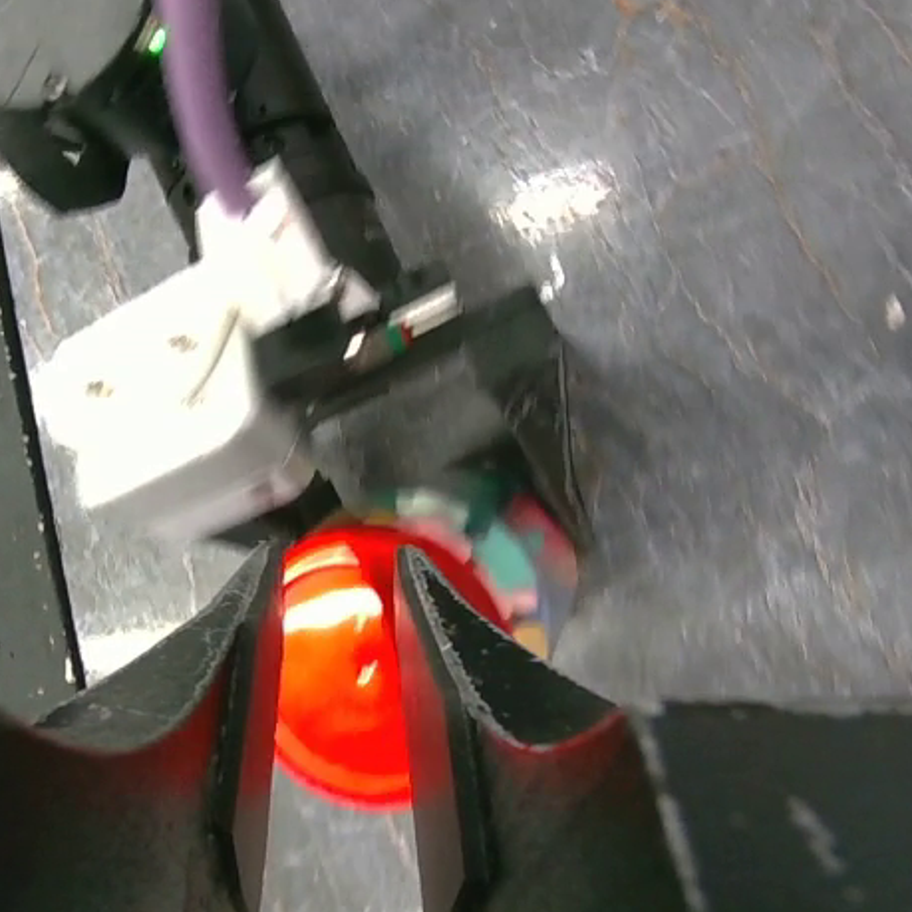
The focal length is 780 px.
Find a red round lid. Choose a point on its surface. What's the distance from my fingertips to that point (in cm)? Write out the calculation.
Where the fingertips would meet: pixel (340, 572), depth ≈ 14.9 cm
Red round lid: pixel (342, 730), depth ≈ 16.9 cm
Ahead = object depth - fingertip depth = 16.9 - 14.9 = 2.0 cm
Right of the fingertips ≈ 0.0 cm
Down from the fingertips ≈ 3.7 cm
Straight-line distance = √(ahead² + right² + down²) = √(2.0² + 0.0² + 3.7²) = 4.2 cm
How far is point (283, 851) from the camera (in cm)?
33.6
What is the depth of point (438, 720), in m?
0.08
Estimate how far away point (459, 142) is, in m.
0.29
